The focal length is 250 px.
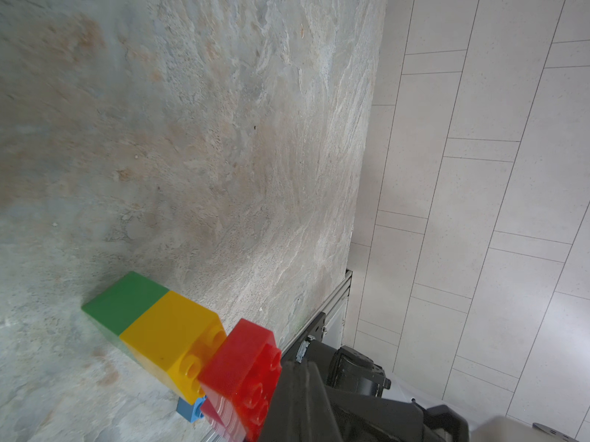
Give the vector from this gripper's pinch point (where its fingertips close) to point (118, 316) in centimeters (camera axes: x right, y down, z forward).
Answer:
(-9.4, -0.8, 3.6)

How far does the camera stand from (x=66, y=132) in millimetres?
119

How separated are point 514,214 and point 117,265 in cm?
70.2

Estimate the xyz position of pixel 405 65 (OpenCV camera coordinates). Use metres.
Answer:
(0.256, -0.335, 0.579)

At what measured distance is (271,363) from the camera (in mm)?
117

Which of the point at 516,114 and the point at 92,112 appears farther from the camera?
the point at 516,114

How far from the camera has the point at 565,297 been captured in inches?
20.24

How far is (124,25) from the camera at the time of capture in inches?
5.21

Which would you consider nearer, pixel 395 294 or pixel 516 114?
pixel 516 114

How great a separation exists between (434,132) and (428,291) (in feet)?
1.230

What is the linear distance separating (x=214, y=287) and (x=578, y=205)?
70.0cm

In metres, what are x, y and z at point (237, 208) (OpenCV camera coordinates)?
(-0.054, -0.010, 0.232)

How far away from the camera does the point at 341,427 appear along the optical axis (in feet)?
0.418

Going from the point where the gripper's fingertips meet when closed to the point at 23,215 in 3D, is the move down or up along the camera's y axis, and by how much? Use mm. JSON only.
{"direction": "up", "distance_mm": 57}

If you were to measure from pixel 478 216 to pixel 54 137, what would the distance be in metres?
0.696

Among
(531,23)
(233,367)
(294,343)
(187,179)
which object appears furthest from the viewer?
(531,23)

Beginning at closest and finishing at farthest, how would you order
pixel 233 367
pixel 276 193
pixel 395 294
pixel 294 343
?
pixel 233 367, pixel 276 193, pixel 294 343, pixel 395 294

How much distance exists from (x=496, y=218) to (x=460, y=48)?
35.3 cm

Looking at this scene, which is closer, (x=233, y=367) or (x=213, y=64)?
(x=233, y=367)

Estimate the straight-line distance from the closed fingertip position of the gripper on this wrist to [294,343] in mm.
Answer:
349

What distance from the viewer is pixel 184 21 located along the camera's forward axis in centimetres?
15.9

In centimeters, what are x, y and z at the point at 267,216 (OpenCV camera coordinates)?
(-3.1, -0.4, 27.7)

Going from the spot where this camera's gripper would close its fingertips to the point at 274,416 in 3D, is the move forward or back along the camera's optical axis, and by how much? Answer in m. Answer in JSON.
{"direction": "back", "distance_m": 0.029}

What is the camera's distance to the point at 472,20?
51.3 cm

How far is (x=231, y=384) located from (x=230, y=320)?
159 millimetres

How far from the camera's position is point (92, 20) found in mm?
121

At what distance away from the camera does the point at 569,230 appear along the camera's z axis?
0.496 meters
